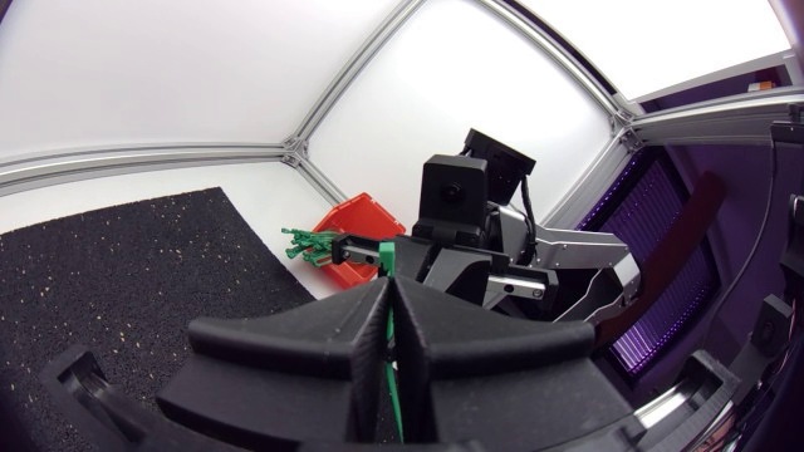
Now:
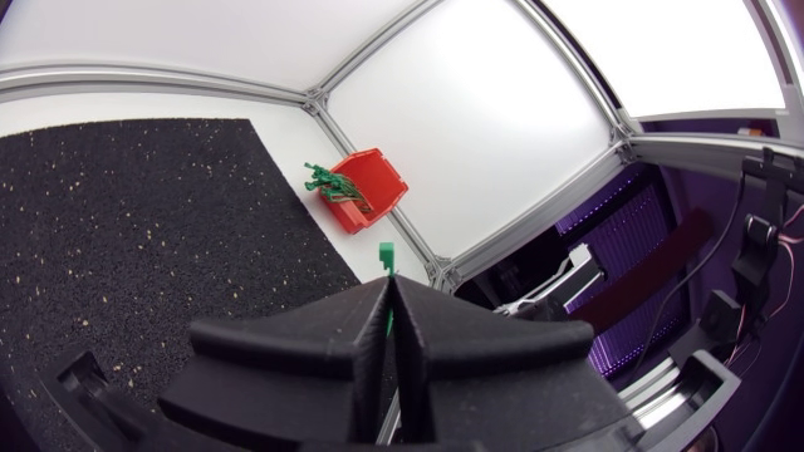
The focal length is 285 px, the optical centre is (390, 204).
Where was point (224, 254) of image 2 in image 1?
hidden
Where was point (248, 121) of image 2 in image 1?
[219, 189]
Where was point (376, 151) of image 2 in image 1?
[364, 196]
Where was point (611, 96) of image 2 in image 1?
[603, 82]
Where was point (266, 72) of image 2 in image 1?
[234, 131]
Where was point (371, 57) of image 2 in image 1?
[343, 94]
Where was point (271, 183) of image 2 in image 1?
[251, 256]
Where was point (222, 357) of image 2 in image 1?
on the gripper
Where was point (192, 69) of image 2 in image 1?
[152, 143]
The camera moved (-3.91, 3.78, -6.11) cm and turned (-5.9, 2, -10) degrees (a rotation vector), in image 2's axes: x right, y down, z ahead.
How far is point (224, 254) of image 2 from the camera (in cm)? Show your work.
Match in image 1: hidden, so can't triangulate
Depth by eye ≈ 32.5 cm
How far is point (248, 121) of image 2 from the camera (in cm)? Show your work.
Match in image 1: (219, 189)
Lens distortion: too large to triangulate
Depth by eye ≈ 53.5 cm
